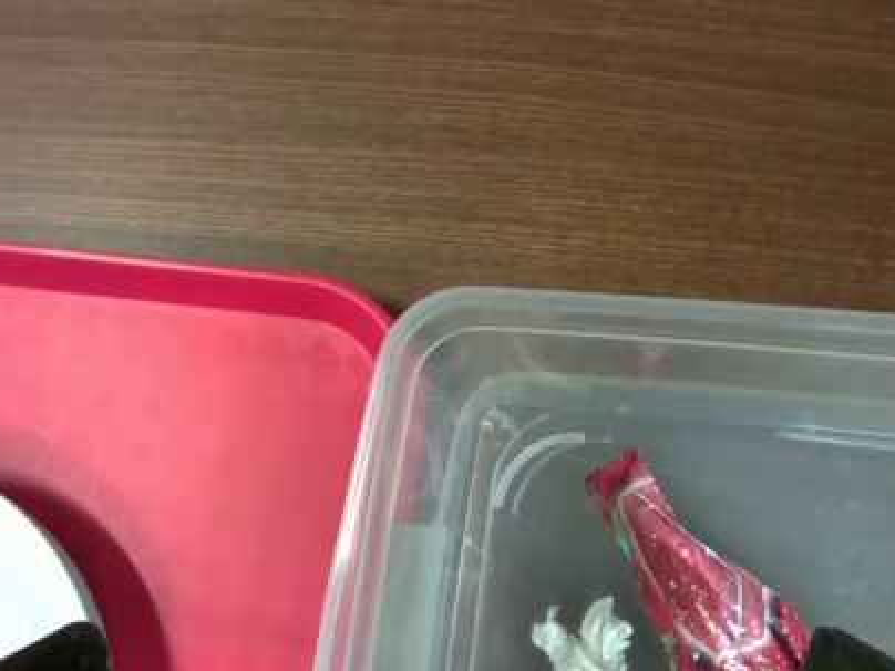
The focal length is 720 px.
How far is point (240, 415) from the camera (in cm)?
26.4
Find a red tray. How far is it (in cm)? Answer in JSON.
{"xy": [134, 386], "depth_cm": 27.2}
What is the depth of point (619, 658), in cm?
21.3
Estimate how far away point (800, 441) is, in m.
0.235
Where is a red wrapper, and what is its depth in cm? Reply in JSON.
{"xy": [734, 632], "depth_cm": 21.3}
